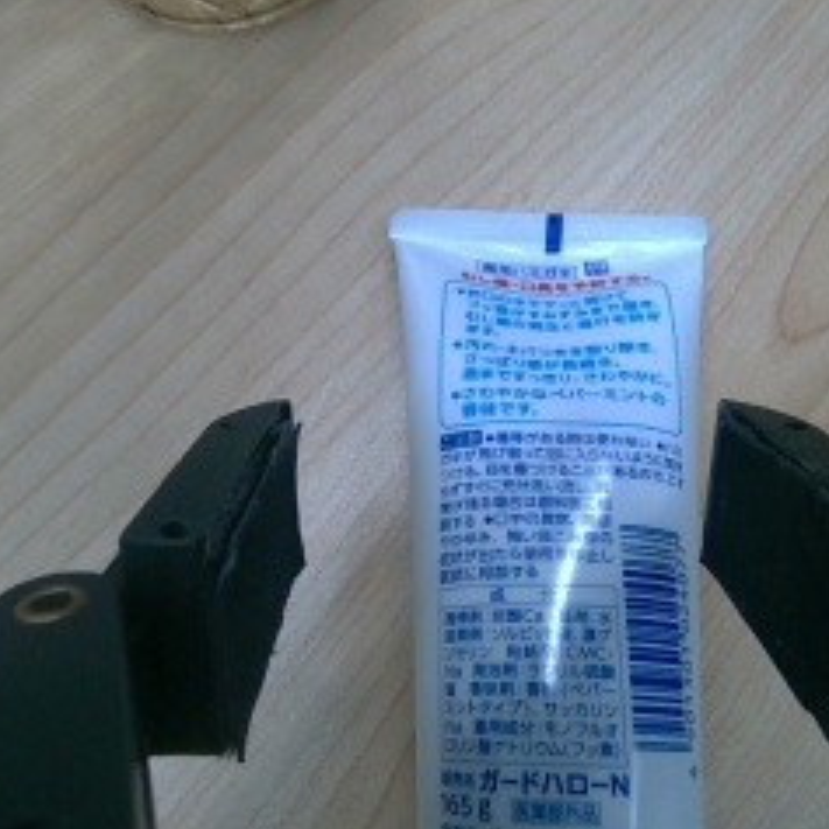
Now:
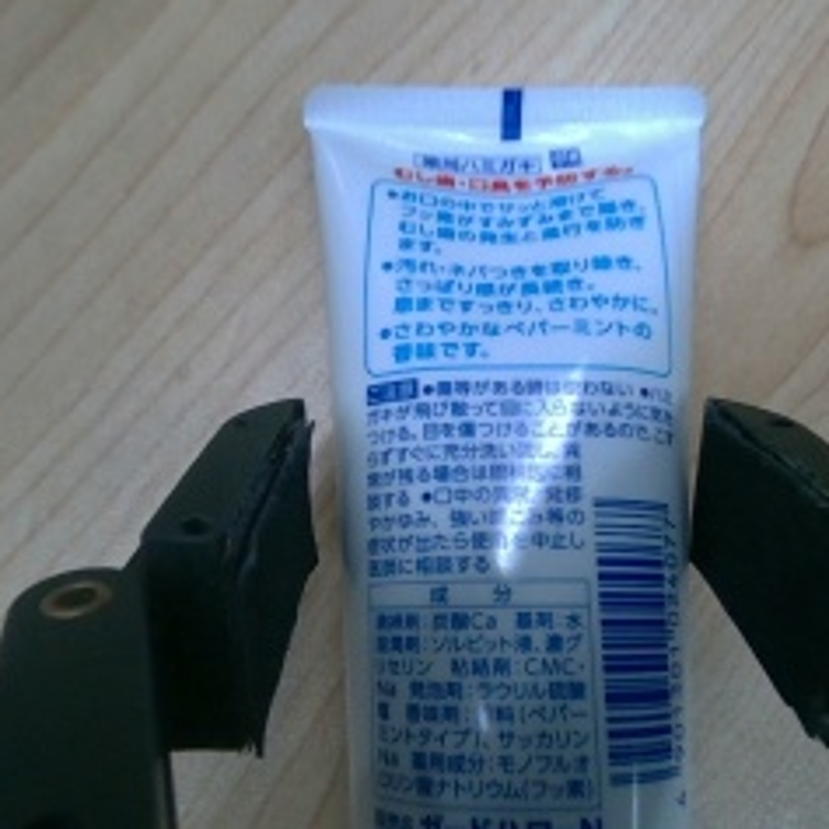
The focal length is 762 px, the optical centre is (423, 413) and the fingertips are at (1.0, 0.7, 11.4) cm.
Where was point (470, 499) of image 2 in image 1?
[523, 522]
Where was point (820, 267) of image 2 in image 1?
[804, 358]
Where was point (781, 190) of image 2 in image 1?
[770, 298]
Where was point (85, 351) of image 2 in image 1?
[202, 409]
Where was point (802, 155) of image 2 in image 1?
[787, 271]
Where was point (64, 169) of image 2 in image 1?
[195, 265]
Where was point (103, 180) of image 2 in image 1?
[225, 274]
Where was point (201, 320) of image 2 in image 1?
[298, 386]
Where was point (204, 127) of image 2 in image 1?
[308, 236]
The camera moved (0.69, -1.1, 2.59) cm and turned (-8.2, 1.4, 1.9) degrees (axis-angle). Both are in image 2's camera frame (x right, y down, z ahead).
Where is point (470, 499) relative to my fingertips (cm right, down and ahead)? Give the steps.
Match in image 1: (523, 522)
Lens distortion: small
Without the rotation = (523, 522) rotated by (8.2, -1.4, -1.9) degrees = (505, 409)
Disparity in y = 409 - 499 = -90 px
Pixels from centre = 409 - 413 = -4 px
Depth = (focal length * move down - pixels from centre * move ahead) / disparity = (762 * (-1.1) - (-4) * 2.59) / (-90) = (-838.2 - (-10.36)) / (-90) = -827.84 / (-90) = 9.2 cm
Right of the camera = (x - centre x) * depth / focal length = (470 - 423) * 9.2 / 762 = 0.6 cm
Down from the camera = (y - centre y) * depth / focal length = (499 - 413) * 9.2 / 762 = 1.0 cm
Offset = (right, down, depth) - fingertips = (0.6, 1.0, 9.2) - (1.0, 0.7, 11.4) = (-0.4, 0.3, -2.2) cm
Between the fingers? yes
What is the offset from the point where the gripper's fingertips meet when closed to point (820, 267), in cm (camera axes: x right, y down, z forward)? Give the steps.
Match in image 1: (804, 358)
Lens distortion: small
Without the rotation = (804, 358) rotated by (8.2, -1.4, -1.9) degrees = (785, 235)
Disparity in x = 785 - 820 = -35 px
Pixels from centre = 785 - 423 = 362 px
Depth = (focal length * move right - pixels from centre * move ahead) / disparity = (762 * 0.69 - 362 * 2.59) / (-35) = (525.78 - 937.58) / (-35) = -411.8 / (-35) = 11.8 cm
Right of the camera = (x - centre x) * depth / focal length = (820 - 423) * 11.8 / 762 = 6.1 cm
Down from the camera = (y - centre y) * depth / focal length = (267 - 413) * 11.8 / 762 = -2.3 cm
Offset = (right, down, depth) - fingertips = (6.1, -2.3, 11.8) - (1.0, 0.7, 11.4) = (5.1, -3.0, 0.4) cm
Between the fingers? no
